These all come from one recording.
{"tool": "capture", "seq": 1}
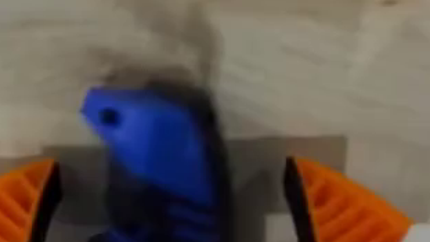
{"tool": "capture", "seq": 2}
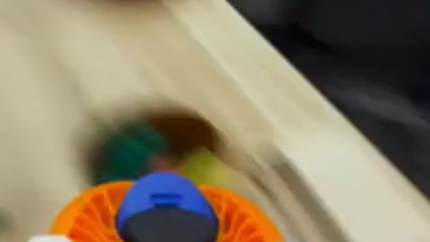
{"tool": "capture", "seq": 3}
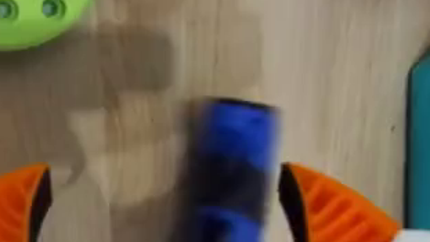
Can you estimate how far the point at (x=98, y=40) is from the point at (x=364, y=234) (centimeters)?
14 cm.
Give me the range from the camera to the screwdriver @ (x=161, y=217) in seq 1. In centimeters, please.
19 cm.
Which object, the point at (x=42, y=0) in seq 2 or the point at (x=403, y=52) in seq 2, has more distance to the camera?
The point at (x=403, y=52) in seq 2.
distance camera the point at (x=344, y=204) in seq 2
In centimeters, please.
50 cm.
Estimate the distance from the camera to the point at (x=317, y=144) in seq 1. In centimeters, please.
21 cm.
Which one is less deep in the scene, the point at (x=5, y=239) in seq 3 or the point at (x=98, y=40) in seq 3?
The point at (x=5, y=239) in seq 3.
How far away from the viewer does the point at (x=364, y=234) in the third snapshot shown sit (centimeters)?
17 cm.
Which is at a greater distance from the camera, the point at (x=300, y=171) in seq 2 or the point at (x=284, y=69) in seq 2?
The point at (x=284, y=69) in seq 2.
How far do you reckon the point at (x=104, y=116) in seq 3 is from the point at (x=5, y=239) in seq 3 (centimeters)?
10 cm.
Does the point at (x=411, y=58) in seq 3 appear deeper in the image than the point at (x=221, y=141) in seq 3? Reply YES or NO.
YES.
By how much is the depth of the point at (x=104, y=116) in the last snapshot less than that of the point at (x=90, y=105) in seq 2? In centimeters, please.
40 cm.
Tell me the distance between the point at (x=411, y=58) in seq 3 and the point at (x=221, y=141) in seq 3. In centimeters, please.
16 cm.
